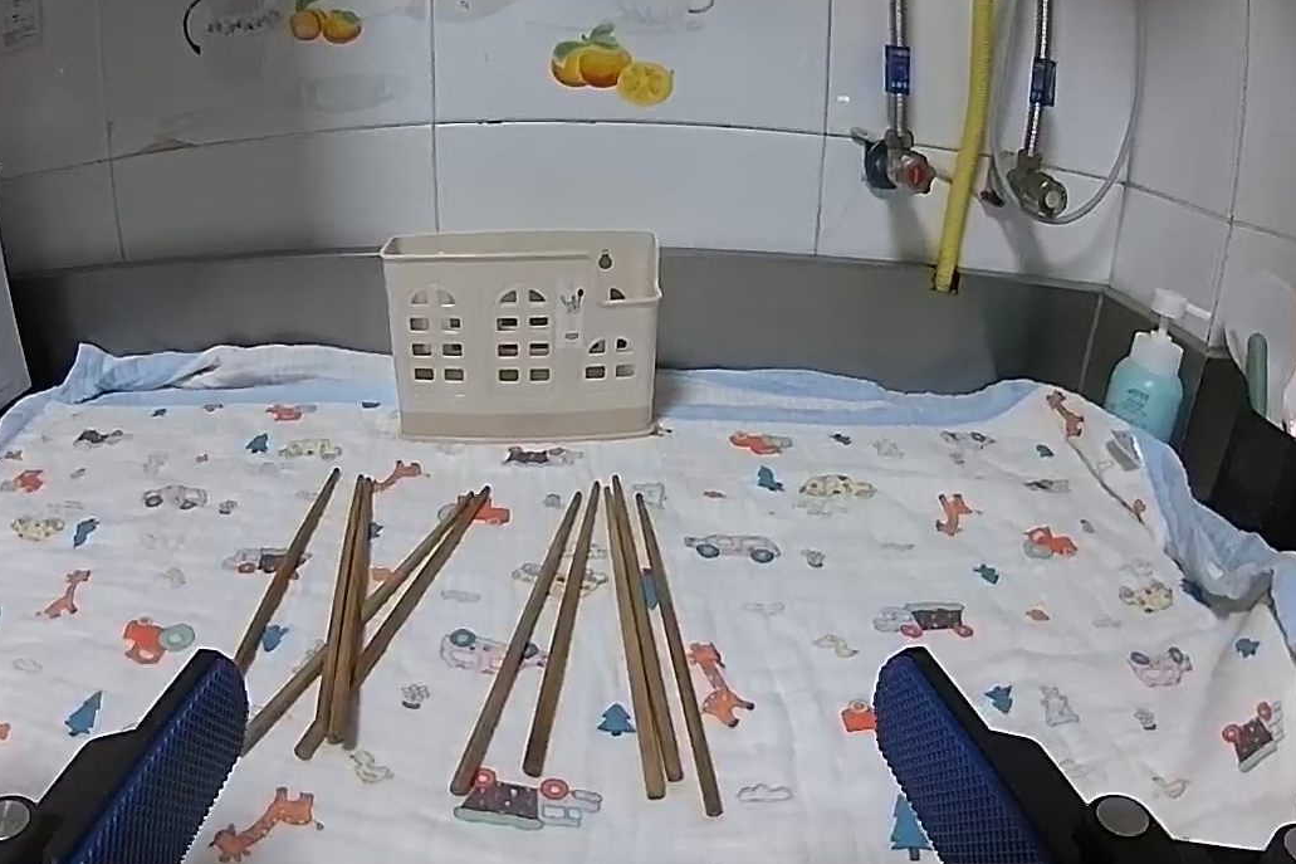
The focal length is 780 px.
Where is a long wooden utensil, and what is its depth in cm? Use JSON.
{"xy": [670, 625], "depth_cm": 38.6}
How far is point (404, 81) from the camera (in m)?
0.60
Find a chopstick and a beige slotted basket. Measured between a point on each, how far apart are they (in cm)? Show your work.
Chopstick: pixel (544, 580), depth ~ 42.4 cm
Beige slotted basket: pixel (524, 336), depth ~ 53.8 cm
Gap in the image plane ~ 15.0 cm
Depth gap = 53.8 - 42.4 = 11.4 cm
Total distance = sqrt(gap in the image plane**2 + depth gap**2) = sqrt(15.0**2 + 11.4**2) = 18.8 cm
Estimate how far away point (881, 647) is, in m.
0.37
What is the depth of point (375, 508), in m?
0.49
